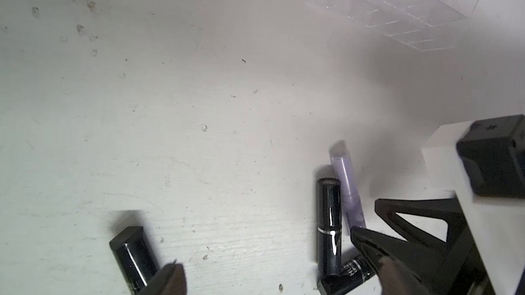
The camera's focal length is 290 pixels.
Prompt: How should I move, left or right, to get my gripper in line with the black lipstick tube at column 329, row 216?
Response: right

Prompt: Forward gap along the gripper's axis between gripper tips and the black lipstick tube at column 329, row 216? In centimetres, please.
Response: 11.8

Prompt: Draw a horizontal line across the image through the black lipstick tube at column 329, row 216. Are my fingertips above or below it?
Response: below

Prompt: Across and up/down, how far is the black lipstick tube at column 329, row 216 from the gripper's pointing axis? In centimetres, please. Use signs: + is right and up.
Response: [3.7, -9.6]

